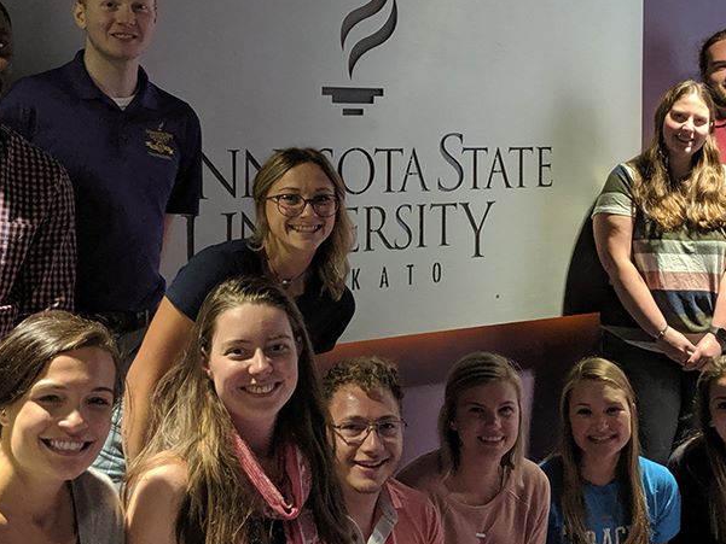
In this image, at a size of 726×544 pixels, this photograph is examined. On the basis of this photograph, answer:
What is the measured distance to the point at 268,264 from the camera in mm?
2961

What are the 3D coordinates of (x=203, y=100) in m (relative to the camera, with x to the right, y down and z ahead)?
(-0.39, -0.42, 3.57)

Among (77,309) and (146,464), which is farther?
(77,309)

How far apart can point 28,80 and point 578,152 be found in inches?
77.2

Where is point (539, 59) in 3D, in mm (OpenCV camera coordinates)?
(532, -640, 4391)

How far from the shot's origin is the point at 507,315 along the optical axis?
4365 millimetres

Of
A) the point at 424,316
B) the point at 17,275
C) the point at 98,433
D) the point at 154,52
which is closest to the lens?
the point at 98,433

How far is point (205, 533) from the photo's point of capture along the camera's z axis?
236cm

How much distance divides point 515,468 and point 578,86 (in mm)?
1763

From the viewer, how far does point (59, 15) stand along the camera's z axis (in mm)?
3310

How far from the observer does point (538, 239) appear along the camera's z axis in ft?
14.5

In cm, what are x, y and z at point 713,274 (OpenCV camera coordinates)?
(101, 1, 418)

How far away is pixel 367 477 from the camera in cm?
275

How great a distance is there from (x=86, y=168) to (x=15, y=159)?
0.30 meters

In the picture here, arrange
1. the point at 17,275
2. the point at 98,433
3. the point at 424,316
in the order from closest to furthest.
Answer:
1. the point at 98,433
2. the point at 17,275
3. the point at 424,316

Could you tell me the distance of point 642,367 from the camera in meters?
4.28

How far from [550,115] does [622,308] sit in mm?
627

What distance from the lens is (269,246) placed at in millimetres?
2971

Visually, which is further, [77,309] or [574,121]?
[574,121]

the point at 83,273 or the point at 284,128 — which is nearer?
the point at 83,273

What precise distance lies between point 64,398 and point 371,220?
74.1 inches

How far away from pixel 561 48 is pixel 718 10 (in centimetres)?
84

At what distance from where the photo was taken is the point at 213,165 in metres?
3.59
